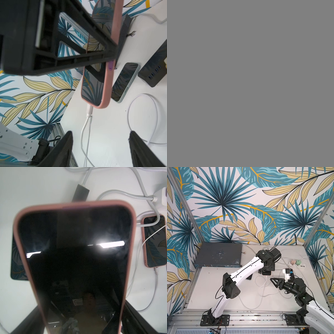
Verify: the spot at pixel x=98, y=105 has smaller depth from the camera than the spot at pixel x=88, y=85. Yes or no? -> yes
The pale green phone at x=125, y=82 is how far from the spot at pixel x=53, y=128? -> 663mm
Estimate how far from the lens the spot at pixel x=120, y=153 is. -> 230mm
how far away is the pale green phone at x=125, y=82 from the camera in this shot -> 312mm
